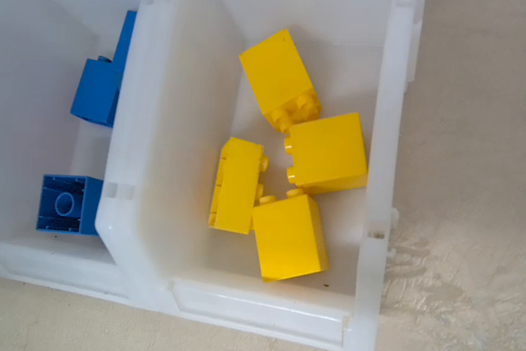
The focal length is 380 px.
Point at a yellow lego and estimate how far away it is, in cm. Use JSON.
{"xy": [286, 96], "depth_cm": 21.0}
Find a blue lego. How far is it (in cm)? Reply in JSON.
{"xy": [67, 196], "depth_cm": 23.1}
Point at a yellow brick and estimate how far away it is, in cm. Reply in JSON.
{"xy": [238, 189], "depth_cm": 21.0}
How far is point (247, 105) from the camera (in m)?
0.25
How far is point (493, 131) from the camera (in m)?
0.22
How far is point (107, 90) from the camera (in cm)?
25.8
